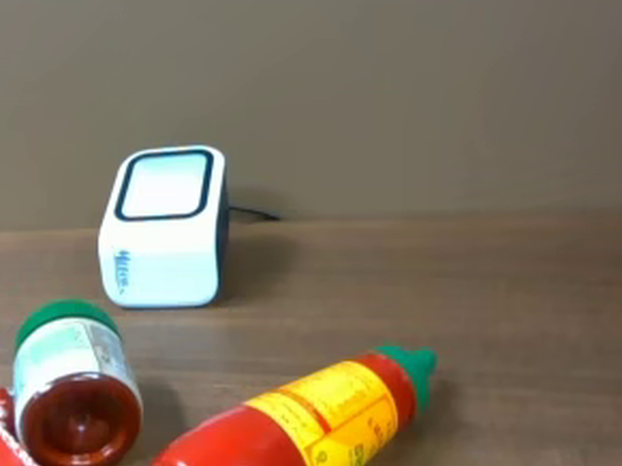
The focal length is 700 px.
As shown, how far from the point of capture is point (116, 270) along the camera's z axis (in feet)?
1.62

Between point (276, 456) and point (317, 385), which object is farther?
point (317, 385)

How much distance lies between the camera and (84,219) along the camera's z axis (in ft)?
2.16

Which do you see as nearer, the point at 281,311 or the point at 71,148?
the point at 281,311

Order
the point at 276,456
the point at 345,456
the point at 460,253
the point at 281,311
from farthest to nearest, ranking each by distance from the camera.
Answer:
the point at 460,253 → the point at 281,311 → the point at 345,456 → the point at 276,456

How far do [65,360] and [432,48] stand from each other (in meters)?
0.38

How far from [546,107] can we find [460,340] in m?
0.23

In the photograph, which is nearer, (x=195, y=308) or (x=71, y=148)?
(x=195, y=308)

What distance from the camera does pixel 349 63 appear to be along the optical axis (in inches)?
22.70

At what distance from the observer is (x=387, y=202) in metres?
0.63

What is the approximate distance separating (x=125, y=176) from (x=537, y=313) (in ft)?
1.02

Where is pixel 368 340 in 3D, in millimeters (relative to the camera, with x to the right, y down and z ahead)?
(35, 69, 459)

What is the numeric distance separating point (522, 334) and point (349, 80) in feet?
0.80

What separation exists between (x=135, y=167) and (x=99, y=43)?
121 mm

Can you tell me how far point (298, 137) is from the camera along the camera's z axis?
0.61 metres

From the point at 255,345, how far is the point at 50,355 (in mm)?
154

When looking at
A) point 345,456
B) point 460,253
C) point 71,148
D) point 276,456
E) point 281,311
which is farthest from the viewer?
point 71,148

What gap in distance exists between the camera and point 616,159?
0.60 metres

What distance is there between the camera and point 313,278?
0.54 m

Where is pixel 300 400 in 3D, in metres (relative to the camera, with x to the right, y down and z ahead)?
(-0.006, 0.076, 0.317)

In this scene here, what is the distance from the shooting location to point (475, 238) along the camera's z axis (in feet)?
1.91

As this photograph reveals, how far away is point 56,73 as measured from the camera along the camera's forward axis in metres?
0.59

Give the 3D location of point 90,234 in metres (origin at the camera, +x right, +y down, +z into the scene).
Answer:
(-0.212, 0.001, 0.644)
